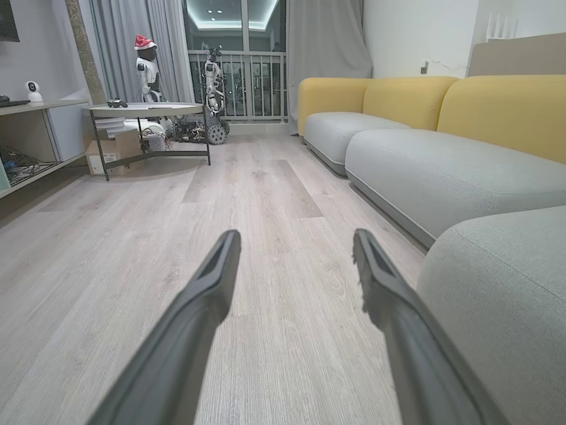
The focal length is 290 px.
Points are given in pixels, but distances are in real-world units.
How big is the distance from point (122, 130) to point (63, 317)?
5.138 feet

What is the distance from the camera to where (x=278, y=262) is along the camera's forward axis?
3.508 feet

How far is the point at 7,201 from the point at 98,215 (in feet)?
2.193

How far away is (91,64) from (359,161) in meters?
2.239

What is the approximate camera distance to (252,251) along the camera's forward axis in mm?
1143

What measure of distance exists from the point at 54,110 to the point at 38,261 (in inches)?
40.16

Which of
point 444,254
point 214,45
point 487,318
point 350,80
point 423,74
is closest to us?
point 487,318

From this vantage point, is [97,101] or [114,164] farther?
[97,101]

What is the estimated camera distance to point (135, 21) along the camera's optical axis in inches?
115.31

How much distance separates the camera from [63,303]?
0.899 meters

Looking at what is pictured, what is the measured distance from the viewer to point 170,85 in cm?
328.4

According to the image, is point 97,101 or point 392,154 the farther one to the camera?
point 97,101

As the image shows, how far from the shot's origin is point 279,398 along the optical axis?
0.610m

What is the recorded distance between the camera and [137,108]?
1923mm

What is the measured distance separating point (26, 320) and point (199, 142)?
98.77 inches

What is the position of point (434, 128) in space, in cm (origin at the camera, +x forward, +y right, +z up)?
(180.8, 99.7, 55.1)

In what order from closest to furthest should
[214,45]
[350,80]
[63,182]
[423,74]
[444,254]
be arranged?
1. [444,254]
2. [63,182]
3. [423,74]
4. [350,80]
5. [214,45]

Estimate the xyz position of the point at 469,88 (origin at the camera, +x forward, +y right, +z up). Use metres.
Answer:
(1.478, 1.027, 0.686)

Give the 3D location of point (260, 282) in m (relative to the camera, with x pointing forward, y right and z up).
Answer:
(0.969, -0.073, -0.230)

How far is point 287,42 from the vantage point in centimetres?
328.1

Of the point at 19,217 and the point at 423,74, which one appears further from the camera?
the point at 423,74

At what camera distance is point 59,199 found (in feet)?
5.530

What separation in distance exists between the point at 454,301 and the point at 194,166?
208.6cm
